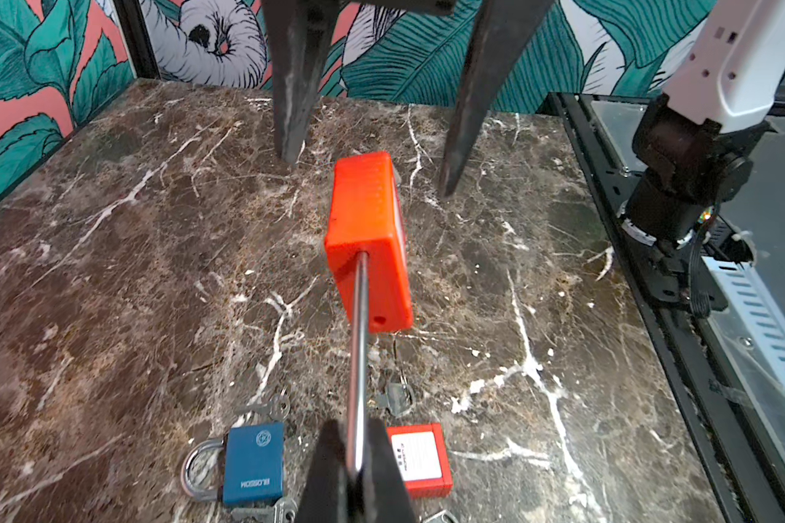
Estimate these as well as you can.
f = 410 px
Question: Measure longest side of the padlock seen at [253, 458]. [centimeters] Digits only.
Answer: 7.4

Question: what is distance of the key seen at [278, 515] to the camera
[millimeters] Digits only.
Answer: 272

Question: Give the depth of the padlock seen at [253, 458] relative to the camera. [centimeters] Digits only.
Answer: 28.5

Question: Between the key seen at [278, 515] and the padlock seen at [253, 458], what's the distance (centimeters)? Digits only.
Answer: 3.6

